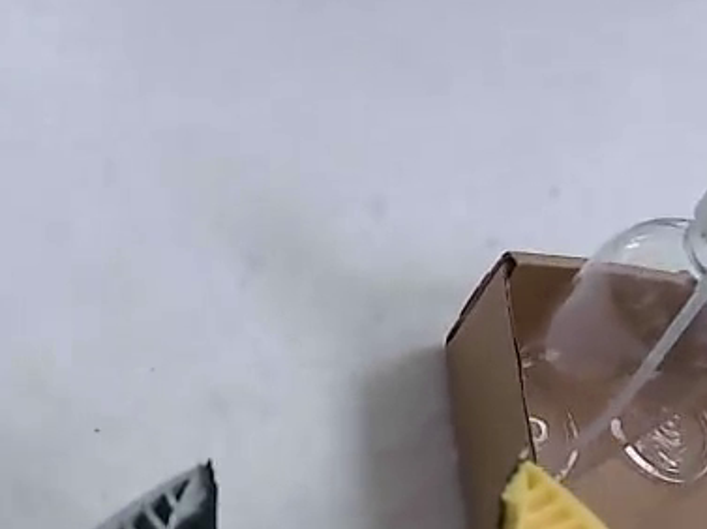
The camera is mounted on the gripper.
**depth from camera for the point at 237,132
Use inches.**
11.6 in

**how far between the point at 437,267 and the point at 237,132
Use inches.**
3.3 in

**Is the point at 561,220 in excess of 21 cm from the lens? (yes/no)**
yes

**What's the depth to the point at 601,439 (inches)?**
10.5 in

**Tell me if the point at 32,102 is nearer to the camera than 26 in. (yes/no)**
yes

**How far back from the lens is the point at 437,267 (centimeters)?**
28.7 cm

